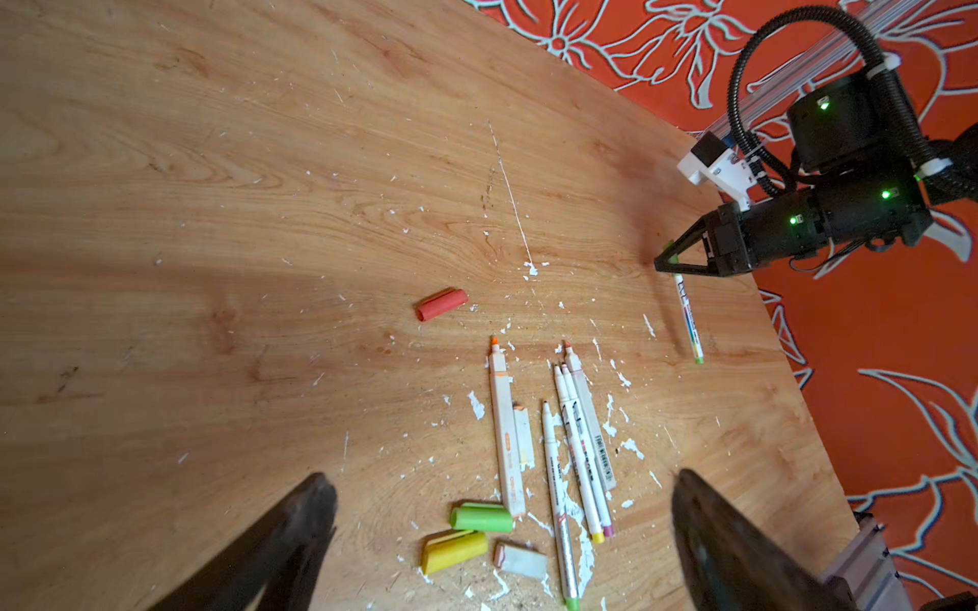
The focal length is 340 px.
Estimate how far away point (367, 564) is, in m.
0.192
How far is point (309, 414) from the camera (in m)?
0.203
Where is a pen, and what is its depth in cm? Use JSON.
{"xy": [568, 410], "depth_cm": 29.5}
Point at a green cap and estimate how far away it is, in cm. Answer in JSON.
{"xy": [473, 516], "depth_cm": 22.2}
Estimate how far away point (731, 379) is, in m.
0.473
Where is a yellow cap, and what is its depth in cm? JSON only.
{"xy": [460, 546], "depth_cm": 21.2}
